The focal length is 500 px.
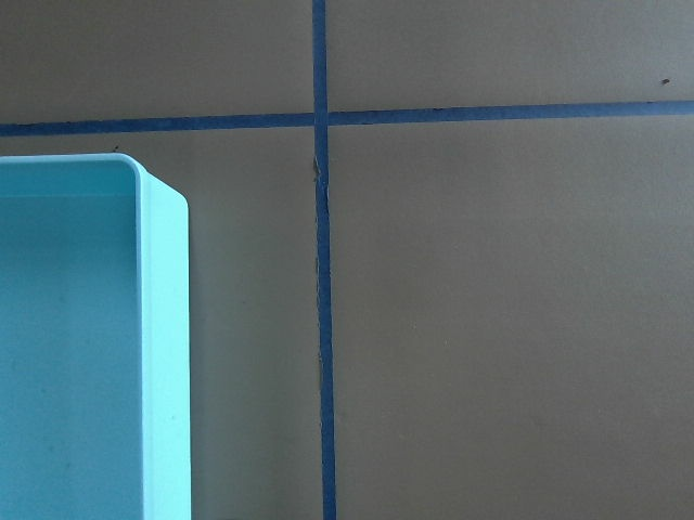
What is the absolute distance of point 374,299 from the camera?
387 mm

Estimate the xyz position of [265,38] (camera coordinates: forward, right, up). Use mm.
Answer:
(390, -65, 171)

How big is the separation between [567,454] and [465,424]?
0.265ft

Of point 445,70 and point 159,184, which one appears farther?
point 445,70

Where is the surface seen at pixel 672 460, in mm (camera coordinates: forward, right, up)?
(381, 248, -155)

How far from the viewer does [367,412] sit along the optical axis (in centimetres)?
38.7

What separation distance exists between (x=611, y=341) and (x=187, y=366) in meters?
0.324

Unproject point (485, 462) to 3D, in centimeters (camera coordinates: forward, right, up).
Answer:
(38.5, 10.5, -15.7)

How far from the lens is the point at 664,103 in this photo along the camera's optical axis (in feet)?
1.250

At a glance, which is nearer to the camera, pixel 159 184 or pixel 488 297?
pixel 159 184

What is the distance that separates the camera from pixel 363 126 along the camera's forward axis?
0.388 m

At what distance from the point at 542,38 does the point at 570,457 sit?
0.322 metres

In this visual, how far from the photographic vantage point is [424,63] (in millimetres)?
386

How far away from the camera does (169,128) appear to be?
1.285 feet

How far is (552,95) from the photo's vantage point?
384 mm

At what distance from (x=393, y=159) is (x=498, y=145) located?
8.1 cm

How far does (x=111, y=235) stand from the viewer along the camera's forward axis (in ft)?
1.278

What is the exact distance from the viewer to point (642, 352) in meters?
0.382

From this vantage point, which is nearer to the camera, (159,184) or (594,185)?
(159,184)

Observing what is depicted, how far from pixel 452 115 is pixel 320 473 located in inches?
11.63

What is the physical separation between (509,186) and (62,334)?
365mm
